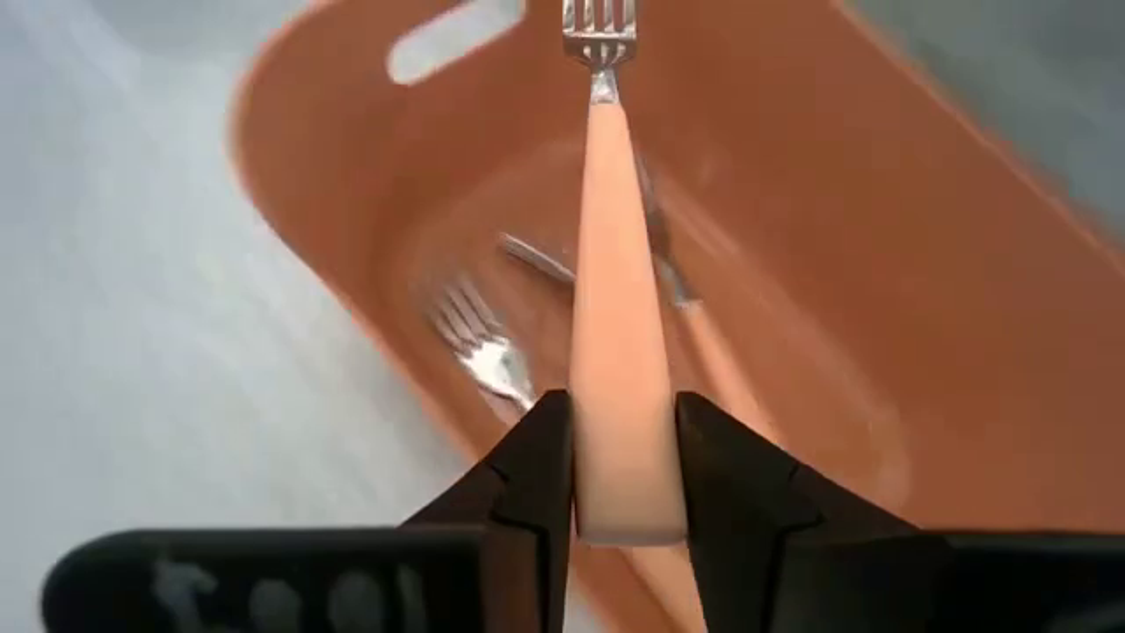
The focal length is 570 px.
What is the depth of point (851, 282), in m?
0.249
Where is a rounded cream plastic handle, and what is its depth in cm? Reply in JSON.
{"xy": [626, 454], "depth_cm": 9.4}
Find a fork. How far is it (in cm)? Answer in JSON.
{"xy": [479, 349], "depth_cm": 23.9}
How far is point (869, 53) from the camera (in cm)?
19.6
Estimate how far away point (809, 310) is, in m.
0.261
